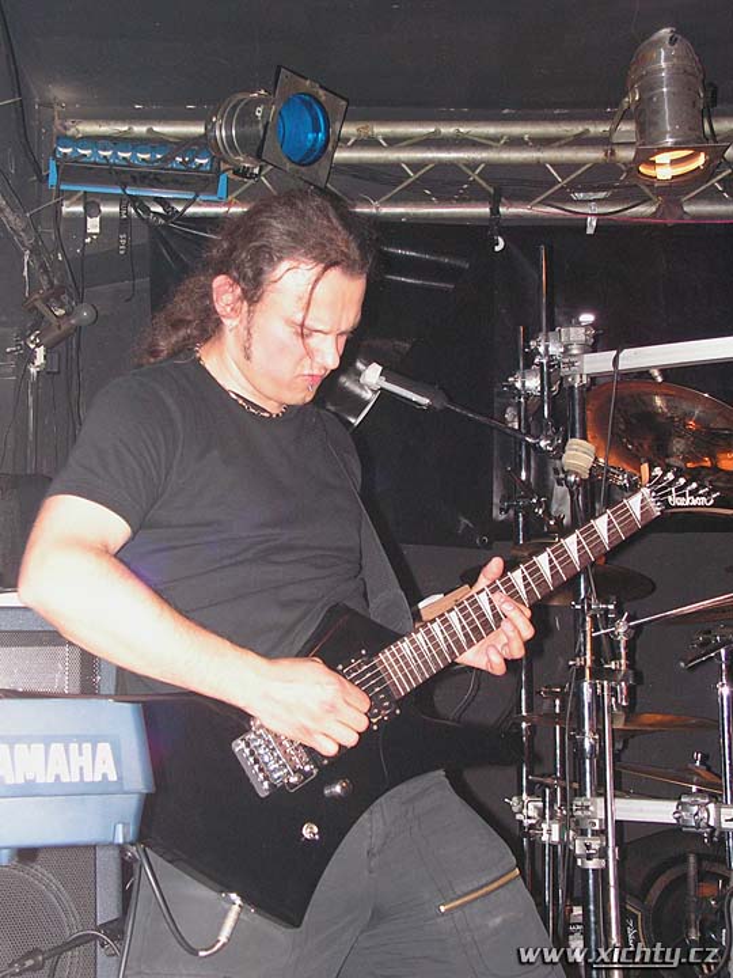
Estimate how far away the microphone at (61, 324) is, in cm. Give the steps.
Opposite edges: (26, 345), (95, 307)
True size parallel to the image plane ≈ 18.1 cm
Apparent size = √((95 - 26)² + (345 - 307)²) = 79 px
Focal length ≈ 1550 px
Distance = focal length × true size / apparent size = 1550 × 18.1 / 79 = 355.1 cm
